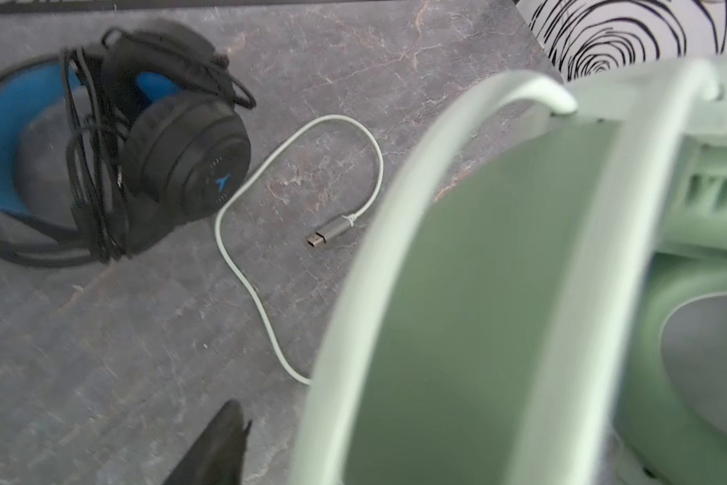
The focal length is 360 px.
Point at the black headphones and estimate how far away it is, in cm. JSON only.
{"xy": [157, 150], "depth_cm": 24.8}
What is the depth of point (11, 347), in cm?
25.8
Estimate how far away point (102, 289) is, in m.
0.288
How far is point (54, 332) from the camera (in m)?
0.268
